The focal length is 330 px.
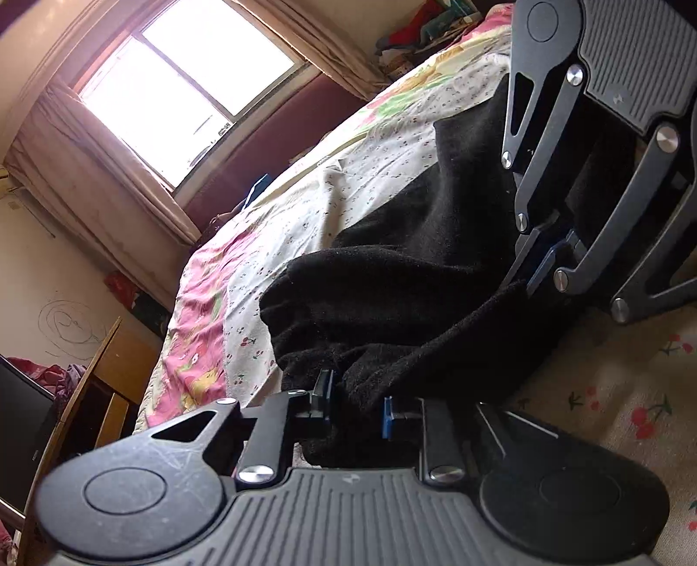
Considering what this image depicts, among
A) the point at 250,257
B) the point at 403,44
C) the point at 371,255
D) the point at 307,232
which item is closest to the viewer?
the point at 371,255

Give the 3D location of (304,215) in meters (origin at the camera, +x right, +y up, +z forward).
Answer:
(-0.070, 0.130, 0.479)

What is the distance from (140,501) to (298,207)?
577mm

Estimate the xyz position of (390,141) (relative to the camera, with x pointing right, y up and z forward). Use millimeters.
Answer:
(69, 275, 509)

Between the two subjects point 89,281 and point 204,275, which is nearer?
point 204,275

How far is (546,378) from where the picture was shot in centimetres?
11.3

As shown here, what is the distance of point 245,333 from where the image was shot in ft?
1.081

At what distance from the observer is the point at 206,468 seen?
58mm

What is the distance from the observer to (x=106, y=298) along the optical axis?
70.45 inches

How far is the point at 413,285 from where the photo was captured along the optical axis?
0.164m

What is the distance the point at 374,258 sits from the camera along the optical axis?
17.6cm

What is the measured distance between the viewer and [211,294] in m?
0.628

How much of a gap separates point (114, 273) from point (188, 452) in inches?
98.16

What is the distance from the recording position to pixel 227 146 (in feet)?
6.369

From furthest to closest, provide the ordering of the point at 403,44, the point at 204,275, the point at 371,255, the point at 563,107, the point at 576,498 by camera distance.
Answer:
the point at 403,44 → the point at 204,275 → the point at 371,255 → the point at 563,107 → the point at 576,498

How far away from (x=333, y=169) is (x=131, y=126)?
229.3cm

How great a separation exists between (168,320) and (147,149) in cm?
130.3

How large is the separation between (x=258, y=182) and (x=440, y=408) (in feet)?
6.075

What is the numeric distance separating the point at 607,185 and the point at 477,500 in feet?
0.299

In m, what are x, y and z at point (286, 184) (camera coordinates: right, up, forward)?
(-0.176, 0.323, 0.844)

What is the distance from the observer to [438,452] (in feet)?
0.220

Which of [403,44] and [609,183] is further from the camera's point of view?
[403,44]
